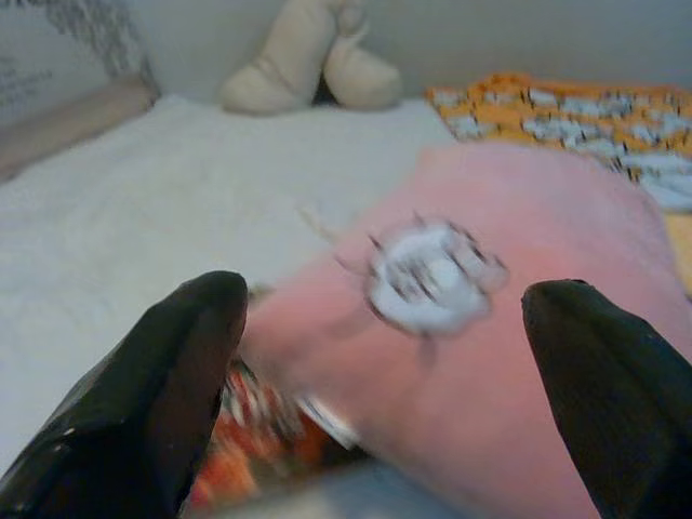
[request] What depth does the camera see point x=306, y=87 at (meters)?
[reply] 1.124 meters
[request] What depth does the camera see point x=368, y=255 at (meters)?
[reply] 0.253 meters
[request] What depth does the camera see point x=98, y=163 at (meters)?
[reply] 0.828 meters
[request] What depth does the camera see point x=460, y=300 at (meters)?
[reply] 0.228 meters
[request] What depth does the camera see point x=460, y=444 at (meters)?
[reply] 0.197 meters
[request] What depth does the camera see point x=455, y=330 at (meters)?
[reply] 0.218 meters
